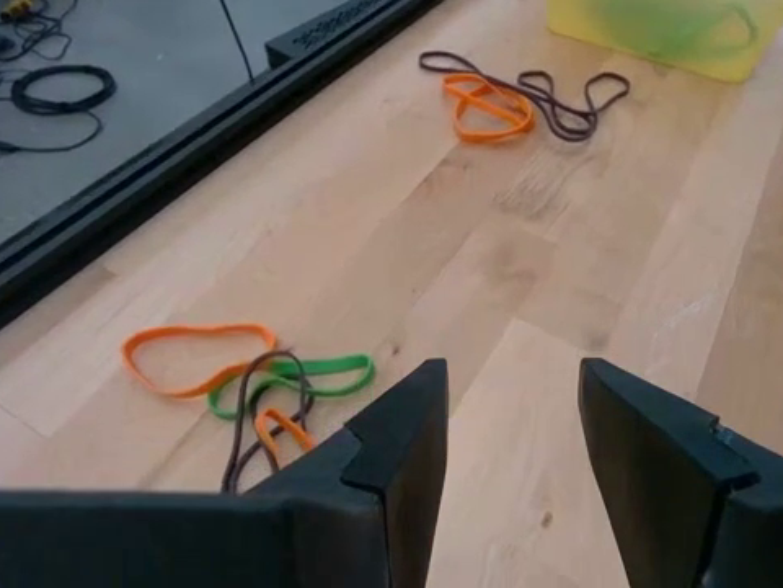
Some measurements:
What move in the plane at right angles to the fingers makes the tool tip face the shallow yellow plastic basket at x=698, y=35 head-on? Answer in centimeters. Reply in plain English.
Move the gripper 16.5 cm right and 10.8 cm up.

How much reach is still needed along the approach axis to get level with the shallow yellow plastic basket at x=698, y=35? Answer in centimeters. Reply in plain English.
About 34.6 cm along the axis.

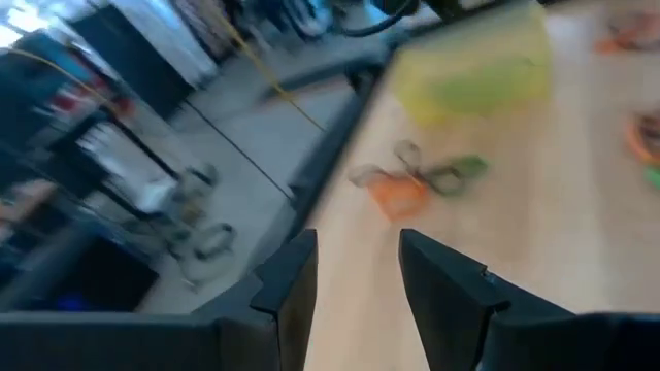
What move in the plane at right angles to the fingers makes the tool tip face the shallow yellow plastic basket at x=470, y=71 head-on? Answer in centimeters. Reply in plain English.
Move the gripper 15.4 cm right and 5.2 cm up.

How much reach is still needed along the approach axis to get level with the shallow yellow plastic basket at x=470, y=71? Answer in centimeters. Reply in plain English.
About 32.6 cm along the axis.

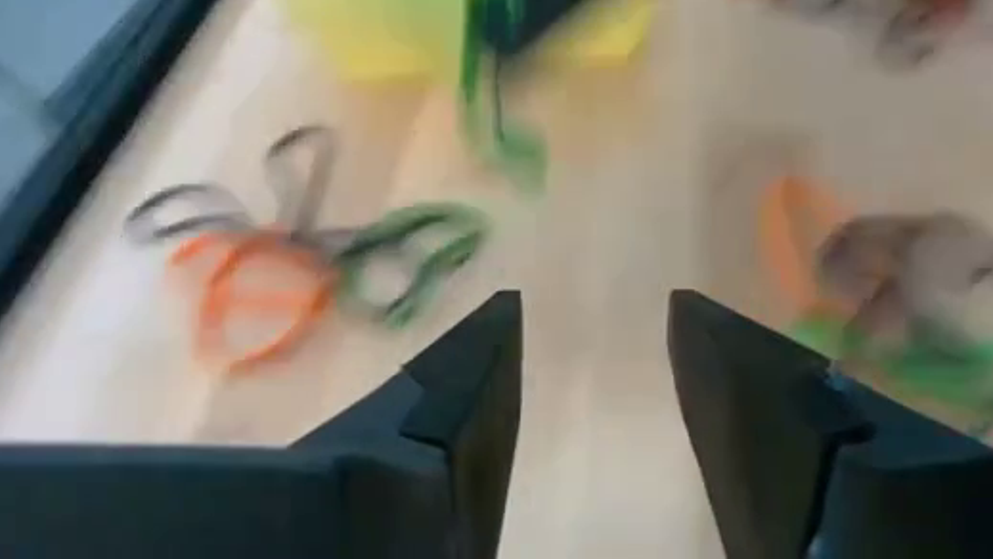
What move in the plane at right angles to the fingers makes the tool tip face the shallow yellow plastic basket at x=379, y=14 head-on? Answer in centimeters. Reply in plain English.
Move the gripper 8.8 cm left and 4.7 cm up.

How much reach is still needed along the approach axis to get level with the shallow yellow plastic basket at x=379, y=14? Answer in centimeters. Reply in plain English.
About 21.7 cm along the axis.

